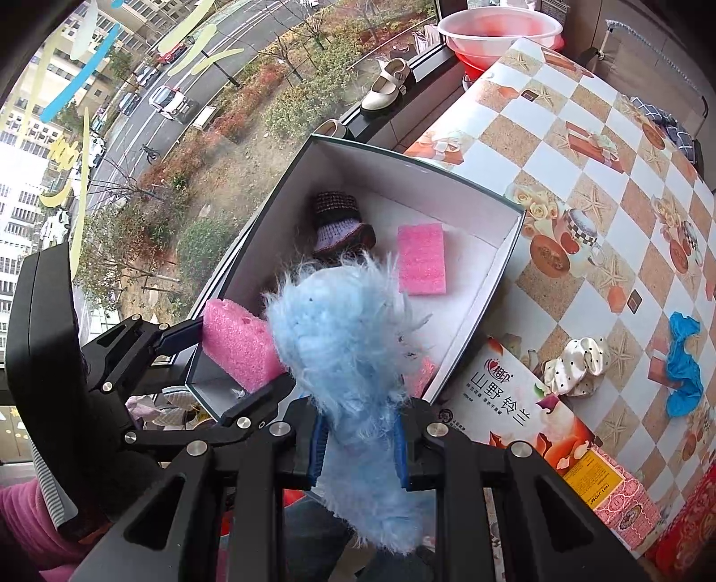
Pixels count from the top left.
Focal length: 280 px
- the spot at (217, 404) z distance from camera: 0.238 metres.
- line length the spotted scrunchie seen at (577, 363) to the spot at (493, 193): 0.161 metres.
